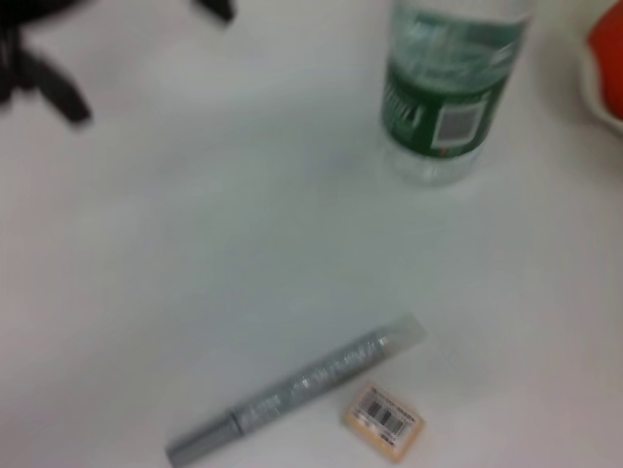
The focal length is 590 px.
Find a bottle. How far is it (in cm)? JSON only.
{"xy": [455, 48], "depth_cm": 24.6}
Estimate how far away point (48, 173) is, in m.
0.339
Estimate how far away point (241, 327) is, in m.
0.292
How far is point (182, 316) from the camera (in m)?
0.295
